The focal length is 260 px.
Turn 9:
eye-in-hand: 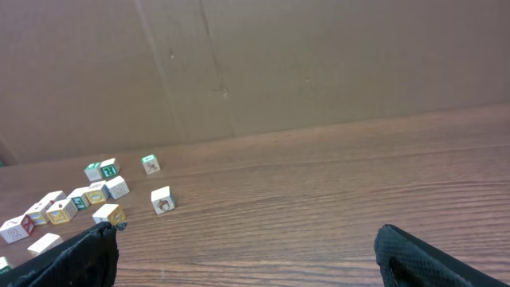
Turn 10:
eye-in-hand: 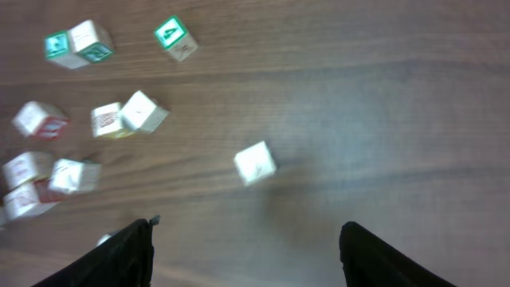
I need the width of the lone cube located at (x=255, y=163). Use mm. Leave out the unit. 34
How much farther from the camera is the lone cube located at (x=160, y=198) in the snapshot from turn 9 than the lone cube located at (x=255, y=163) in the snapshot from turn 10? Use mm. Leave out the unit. 180
